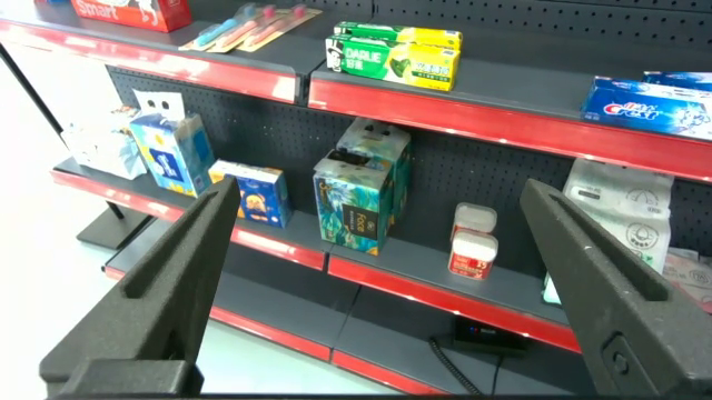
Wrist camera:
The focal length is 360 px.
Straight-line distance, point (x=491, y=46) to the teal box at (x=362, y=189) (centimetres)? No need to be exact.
31 centimetres.
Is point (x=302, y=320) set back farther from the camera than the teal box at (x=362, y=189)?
Yep.
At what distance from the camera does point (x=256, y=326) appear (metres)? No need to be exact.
0.98 metres.
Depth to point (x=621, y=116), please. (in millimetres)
407 millimetres.
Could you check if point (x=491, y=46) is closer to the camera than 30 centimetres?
Nope.
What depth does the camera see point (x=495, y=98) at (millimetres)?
449 millimetres.
